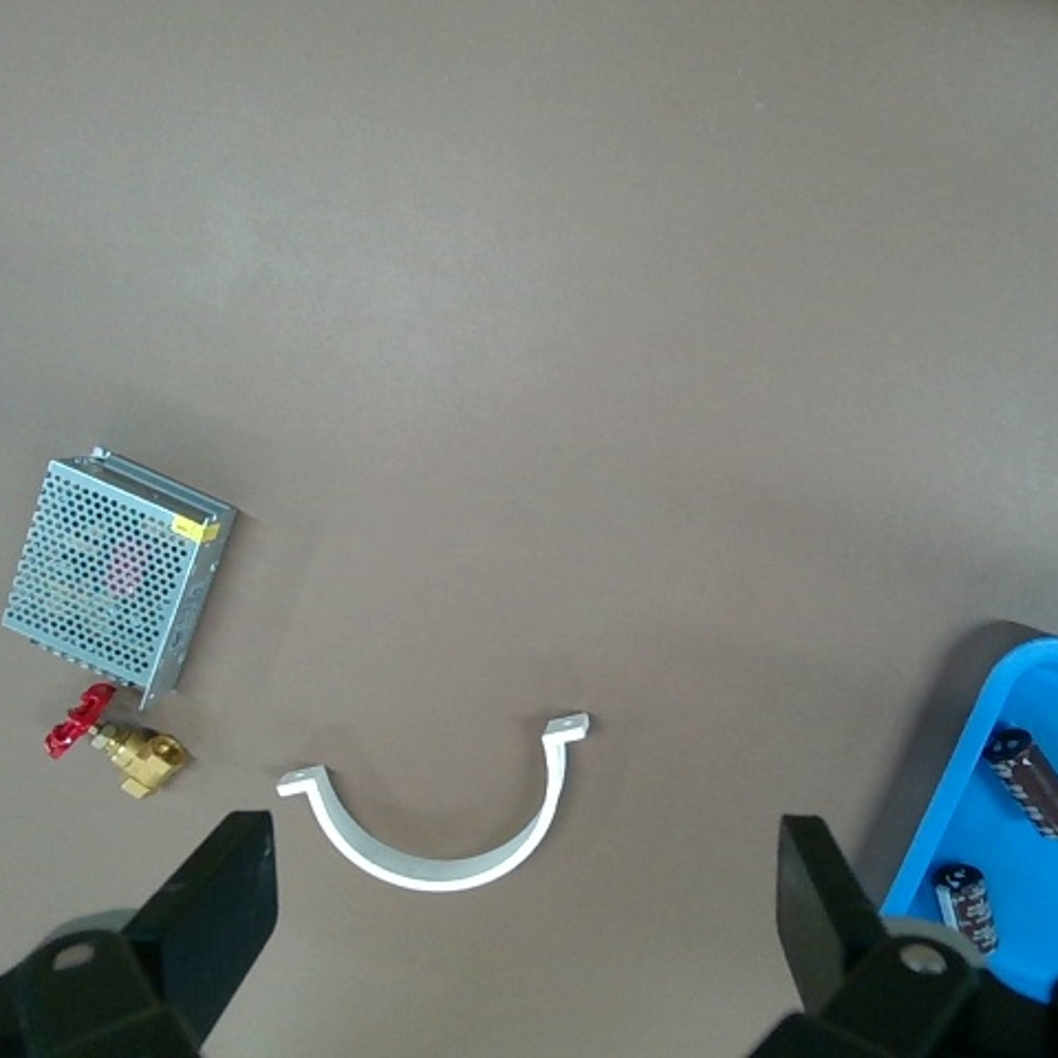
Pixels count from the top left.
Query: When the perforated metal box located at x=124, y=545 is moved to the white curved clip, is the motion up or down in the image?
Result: down
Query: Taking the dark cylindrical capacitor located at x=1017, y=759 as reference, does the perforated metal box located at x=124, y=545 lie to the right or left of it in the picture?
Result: left
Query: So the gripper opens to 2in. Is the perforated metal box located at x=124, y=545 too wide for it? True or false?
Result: true
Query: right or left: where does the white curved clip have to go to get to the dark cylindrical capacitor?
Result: right
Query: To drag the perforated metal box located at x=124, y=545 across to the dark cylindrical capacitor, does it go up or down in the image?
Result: down
